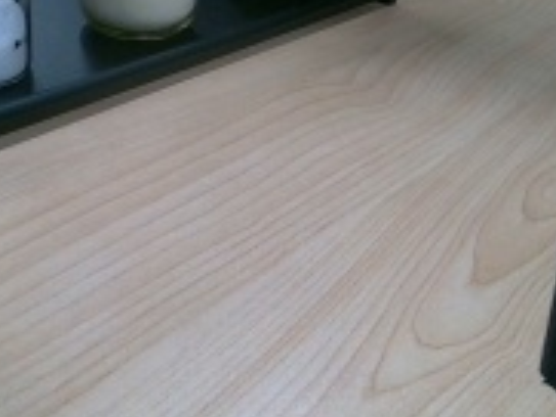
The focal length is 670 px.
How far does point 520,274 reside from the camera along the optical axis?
0.27 metres

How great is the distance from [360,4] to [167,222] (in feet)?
1.00

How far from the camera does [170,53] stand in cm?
35.0

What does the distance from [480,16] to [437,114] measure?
171 mm

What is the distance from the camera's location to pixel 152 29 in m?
0.36

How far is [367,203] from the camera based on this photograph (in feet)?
0.96

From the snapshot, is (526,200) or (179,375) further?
(526,200)

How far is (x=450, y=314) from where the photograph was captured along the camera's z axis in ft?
0.80

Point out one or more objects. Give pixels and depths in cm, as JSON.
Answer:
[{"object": "table", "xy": [278, 228], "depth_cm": 26.4}]

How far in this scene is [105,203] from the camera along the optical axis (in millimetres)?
256

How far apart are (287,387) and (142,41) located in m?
0.23

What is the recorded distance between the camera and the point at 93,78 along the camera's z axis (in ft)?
1.03

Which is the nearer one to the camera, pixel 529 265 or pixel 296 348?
pixel 296 348

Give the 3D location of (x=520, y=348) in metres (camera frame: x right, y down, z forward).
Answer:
(0.078, 0.046, 0.236)

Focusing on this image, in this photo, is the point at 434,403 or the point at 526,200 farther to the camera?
the point at 526,200

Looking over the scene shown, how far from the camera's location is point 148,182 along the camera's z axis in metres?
0.27

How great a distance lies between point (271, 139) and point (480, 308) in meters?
0.12

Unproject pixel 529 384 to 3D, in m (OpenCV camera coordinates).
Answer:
(0.076, 0.055, 0.222)
